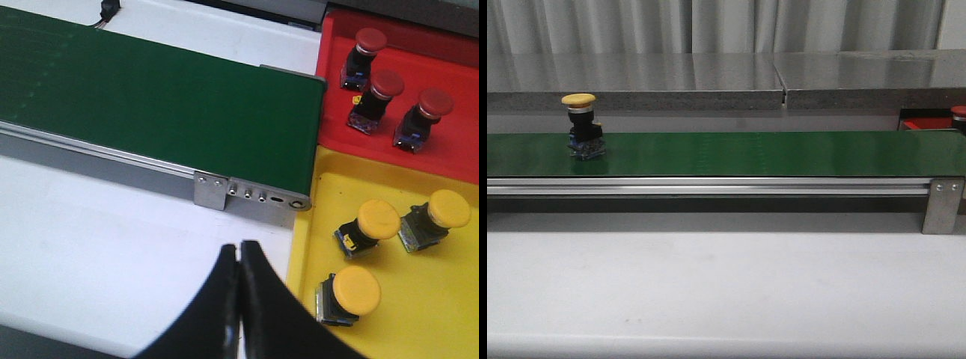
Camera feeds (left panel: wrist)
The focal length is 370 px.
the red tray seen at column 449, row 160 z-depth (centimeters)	46
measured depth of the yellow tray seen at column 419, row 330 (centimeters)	35
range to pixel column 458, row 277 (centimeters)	38
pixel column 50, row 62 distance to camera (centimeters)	39
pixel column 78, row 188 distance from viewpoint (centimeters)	40
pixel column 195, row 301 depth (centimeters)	8
